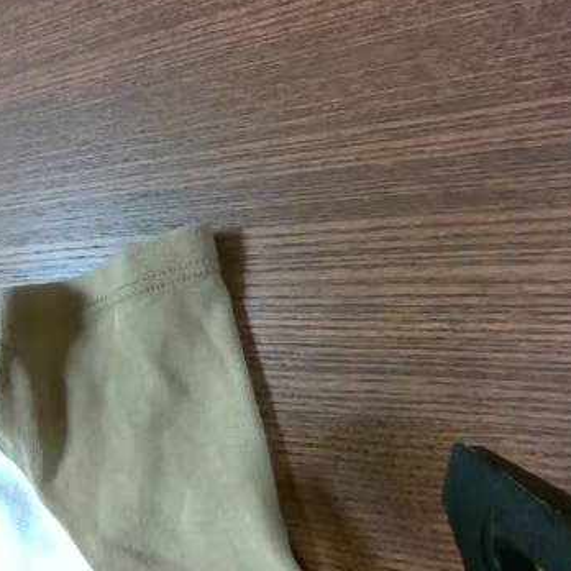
<question>How far in the gripper's pointing direction does the tan sleeve located at (118, 415) lie beyond the fingertips (inches)?</question>
<answer>About 2.0 inches</answer>
<question>L/R offset to the tan sleeve located at (118, 415) from the tips (inches)?</question>
<answer>Left by 1.2 inches</answer>
